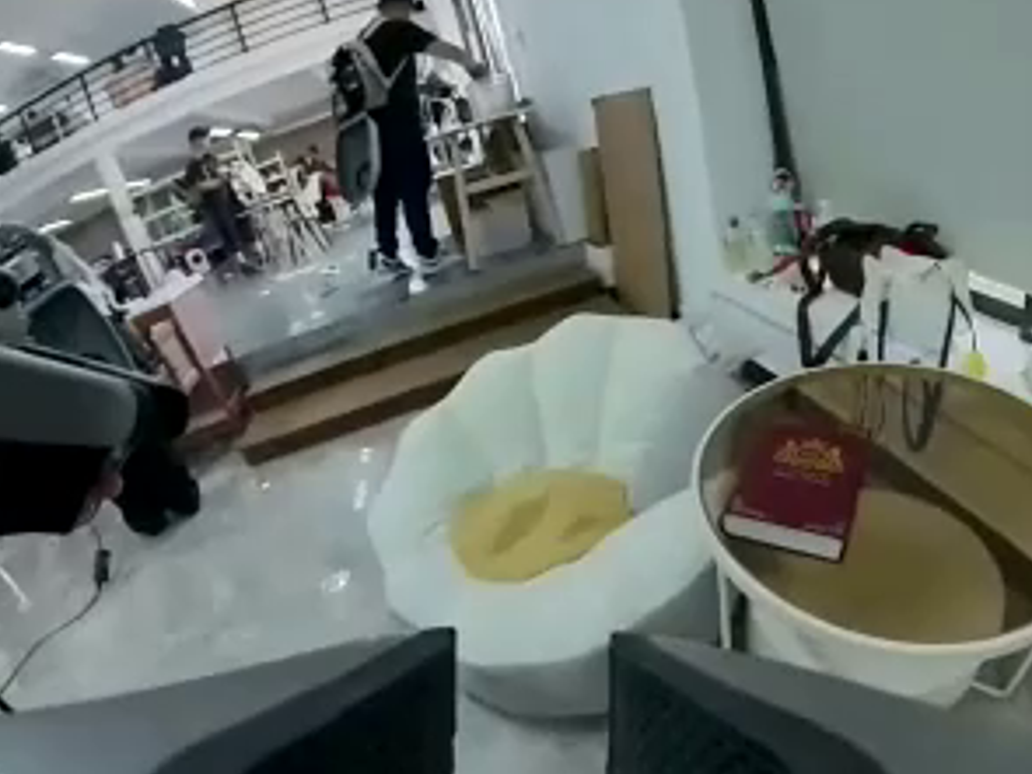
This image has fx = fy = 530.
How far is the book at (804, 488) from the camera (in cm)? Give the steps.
Real span ~ 15.6 cm
Opposite edges: (740, 472), (856, 501)
Span in pixels = sqrt((856 - 740)**2 + (501 - 472)**2) = 120 px
Depth = focal length * real span / span in pixels = 530 * 15.6 / 120 = 68.9 cm
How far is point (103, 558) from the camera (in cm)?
176.4
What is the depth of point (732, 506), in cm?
66.1
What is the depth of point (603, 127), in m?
2.316
